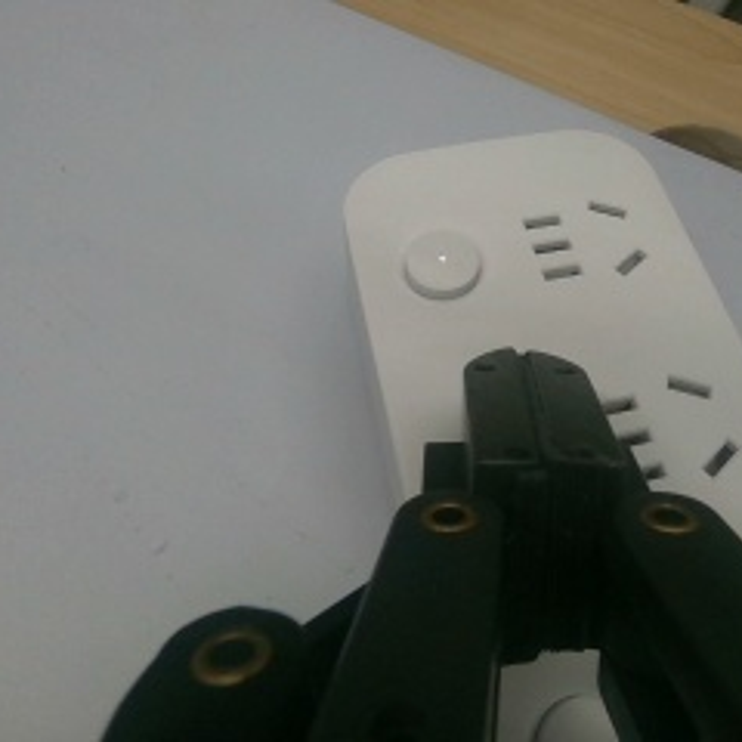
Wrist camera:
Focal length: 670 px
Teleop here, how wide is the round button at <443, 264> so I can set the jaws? 0.015 meters wide.
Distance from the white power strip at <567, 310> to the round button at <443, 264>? Around 0.025 meters.
